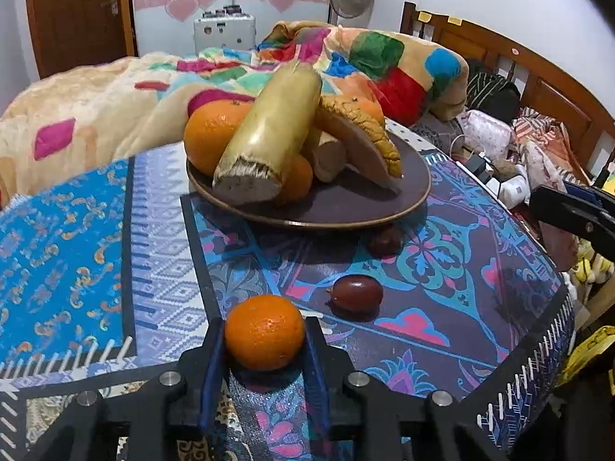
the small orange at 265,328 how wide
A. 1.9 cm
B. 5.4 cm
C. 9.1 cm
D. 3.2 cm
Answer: D
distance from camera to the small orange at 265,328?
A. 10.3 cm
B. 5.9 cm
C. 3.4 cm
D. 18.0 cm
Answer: A
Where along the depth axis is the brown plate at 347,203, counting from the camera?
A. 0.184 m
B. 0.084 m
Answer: A
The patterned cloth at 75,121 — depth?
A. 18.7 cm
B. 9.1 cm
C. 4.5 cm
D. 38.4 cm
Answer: D
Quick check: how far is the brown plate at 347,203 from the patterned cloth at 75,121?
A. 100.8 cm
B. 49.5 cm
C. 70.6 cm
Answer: B
